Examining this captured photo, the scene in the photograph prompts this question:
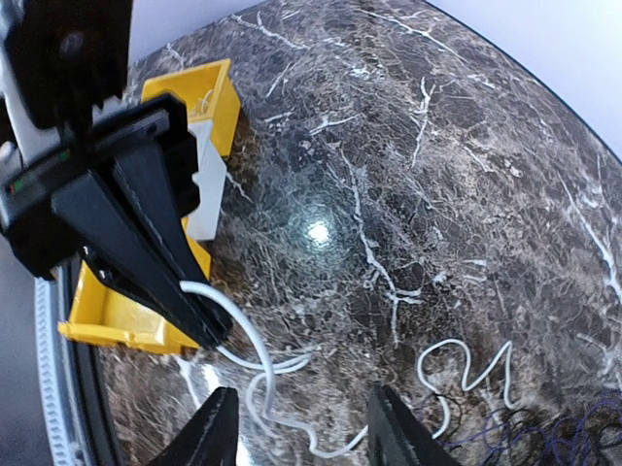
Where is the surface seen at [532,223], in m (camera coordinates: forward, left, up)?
(0.297, -0.245, 0.011)

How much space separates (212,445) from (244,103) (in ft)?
1.542

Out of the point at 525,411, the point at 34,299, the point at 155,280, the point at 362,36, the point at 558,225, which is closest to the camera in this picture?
the point at 155,280

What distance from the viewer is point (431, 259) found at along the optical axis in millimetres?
306

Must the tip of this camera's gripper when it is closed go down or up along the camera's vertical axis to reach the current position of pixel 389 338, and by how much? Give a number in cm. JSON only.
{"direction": "down", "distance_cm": 4.2}

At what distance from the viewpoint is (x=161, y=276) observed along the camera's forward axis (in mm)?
108

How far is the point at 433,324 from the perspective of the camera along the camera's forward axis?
27.8 centimetres

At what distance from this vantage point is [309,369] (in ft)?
0.929

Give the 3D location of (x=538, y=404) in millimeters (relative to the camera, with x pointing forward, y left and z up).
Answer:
(220, -214, -154)

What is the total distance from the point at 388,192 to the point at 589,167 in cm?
27.7

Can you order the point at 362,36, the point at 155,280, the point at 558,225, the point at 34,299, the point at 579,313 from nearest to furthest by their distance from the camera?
the point at 155,280
the point at 579,313
the point at 558,225
the point at 34,299
the point at 362,36

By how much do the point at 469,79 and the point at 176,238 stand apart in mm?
467

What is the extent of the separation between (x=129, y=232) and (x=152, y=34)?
76.3 cm

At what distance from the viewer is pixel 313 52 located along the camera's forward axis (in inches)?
19.41

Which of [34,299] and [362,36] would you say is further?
[362,36]

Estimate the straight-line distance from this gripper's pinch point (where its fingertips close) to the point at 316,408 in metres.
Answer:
0.201

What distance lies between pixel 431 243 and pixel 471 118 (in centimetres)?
18.9

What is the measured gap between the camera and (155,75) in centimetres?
57.6

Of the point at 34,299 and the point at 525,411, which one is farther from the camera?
the point at 34,299

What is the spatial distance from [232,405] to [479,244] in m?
0.292

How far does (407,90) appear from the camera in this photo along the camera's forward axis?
1.356 ft

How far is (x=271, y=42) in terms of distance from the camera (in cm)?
53.7

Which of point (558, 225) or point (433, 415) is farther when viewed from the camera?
point (558, 225)

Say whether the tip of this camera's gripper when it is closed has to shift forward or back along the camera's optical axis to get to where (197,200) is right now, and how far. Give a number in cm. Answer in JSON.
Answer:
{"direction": "forward", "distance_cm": 8.2}

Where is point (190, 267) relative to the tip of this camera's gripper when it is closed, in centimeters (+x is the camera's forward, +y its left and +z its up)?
(1.9, 3.9, 4.0)

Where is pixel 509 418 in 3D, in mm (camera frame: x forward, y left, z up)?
(223, -183, -163)

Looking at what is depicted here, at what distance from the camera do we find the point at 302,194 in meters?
0.369
